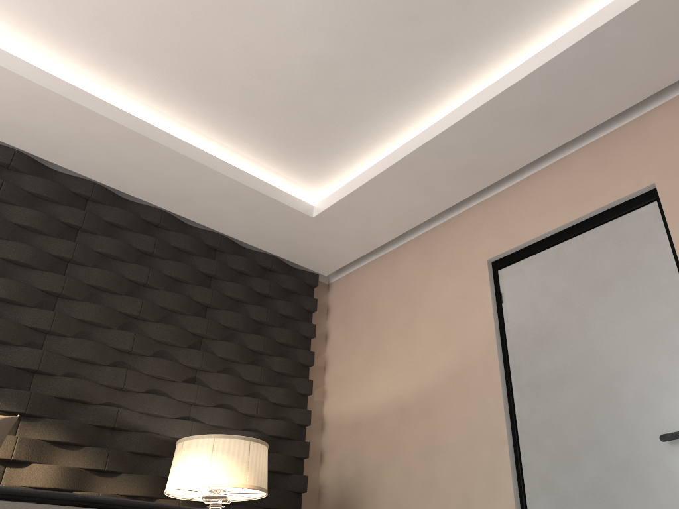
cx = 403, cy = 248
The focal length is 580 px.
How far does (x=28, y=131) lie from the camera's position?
2.93m

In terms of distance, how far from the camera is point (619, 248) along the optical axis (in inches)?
111

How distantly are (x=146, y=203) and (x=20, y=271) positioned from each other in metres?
0.86

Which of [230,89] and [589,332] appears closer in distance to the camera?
[589,332]

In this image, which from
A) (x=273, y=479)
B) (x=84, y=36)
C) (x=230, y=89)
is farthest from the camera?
(x=273, y=479)

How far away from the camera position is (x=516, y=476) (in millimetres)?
2774

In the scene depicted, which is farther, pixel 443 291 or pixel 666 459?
pixel 443 291

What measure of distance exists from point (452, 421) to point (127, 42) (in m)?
2.46

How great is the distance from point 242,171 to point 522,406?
79.3 inches

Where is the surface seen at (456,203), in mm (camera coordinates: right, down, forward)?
(323, -278, 3559)

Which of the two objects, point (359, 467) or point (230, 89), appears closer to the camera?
point (230, 89)

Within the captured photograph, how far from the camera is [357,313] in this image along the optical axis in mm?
4052

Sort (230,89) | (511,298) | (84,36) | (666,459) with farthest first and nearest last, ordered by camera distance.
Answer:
(511,298) > (230,89) > (84,36) > (666,459)

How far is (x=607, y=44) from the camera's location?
2549mm

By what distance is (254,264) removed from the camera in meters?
3.89

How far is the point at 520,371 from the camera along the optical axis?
2984 millimetres

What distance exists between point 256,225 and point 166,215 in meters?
0.54

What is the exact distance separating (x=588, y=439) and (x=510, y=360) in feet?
1.93

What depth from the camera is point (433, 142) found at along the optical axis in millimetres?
3077

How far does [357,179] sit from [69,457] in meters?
2.02

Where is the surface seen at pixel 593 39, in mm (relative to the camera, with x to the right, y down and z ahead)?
(824, -907, 2526)

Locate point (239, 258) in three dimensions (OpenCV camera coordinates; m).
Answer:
(-1.07, 0.07, 3.81)

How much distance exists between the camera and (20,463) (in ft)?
8.42
